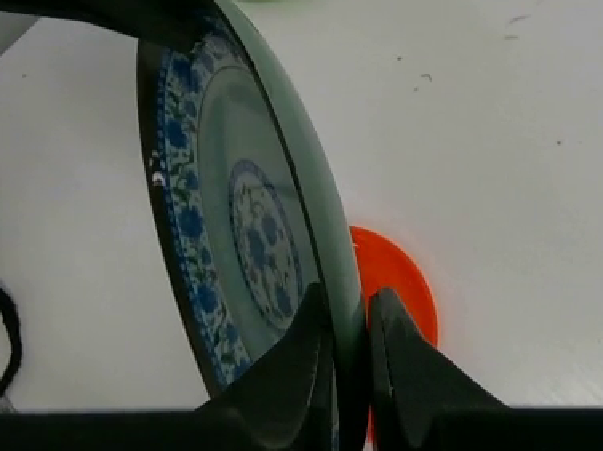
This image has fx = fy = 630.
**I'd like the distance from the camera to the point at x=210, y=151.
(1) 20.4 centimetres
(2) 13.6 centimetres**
1

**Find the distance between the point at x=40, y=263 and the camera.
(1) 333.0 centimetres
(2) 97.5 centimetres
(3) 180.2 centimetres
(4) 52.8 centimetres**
4

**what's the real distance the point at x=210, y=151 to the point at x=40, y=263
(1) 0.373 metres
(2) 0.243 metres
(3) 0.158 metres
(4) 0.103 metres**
1

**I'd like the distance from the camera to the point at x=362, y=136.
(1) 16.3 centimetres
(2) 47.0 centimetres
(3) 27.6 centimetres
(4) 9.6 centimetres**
2

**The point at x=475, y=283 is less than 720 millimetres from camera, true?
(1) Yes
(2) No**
1

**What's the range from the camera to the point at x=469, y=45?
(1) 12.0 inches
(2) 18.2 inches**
2

